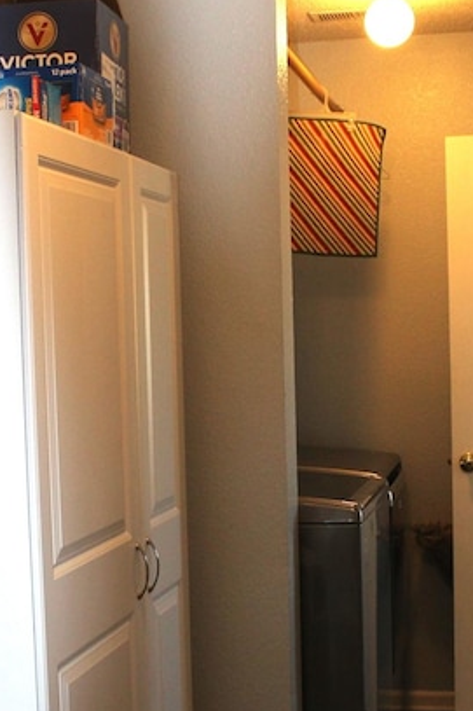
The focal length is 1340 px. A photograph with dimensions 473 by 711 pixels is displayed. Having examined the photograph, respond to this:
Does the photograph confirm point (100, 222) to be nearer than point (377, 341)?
Yes

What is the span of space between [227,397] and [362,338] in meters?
1.76

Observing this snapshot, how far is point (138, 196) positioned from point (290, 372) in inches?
27.8

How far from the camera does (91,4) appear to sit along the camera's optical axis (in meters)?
2.84

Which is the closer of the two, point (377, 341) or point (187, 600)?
point (187, 600)

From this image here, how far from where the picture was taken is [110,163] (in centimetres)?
270

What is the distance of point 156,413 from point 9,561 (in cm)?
75

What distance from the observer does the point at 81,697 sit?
2.46m

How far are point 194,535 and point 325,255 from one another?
5.26 feet

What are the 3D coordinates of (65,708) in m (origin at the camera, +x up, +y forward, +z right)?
(-0.64, 2.38, -0.31)

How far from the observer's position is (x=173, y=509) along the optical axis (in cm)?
310

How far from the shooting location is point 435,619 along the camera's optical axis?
16.2 ft

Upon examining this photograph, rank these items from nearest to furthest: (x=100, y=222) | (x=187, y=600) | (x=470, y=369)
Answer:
(x=100, y=222) < (x=187, y=600) < (x=470, y=369)

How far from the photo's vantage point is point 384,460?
4514 mm

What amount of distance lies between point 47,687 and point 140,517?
2.01 feet

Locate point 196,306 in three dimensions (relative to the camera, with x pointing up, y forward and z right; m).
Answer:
(0.12, 3.30, -0.10)

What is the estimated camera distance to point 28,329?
2279 millimetres

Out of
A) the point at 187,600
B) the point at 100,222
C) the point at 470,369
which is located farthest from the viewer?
the point at 470,369

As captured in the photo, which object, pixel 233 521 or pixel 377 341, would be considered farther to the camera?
pixel 377 341

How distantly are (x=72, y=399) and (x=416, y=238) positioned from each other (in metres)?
2.72

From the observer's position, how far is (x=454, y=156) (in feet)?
15.2

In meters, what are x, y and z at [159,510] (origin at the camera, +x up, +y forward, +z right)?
(-0.35, 3.00, -0.17)

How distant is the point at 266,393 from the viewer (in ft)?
10.7
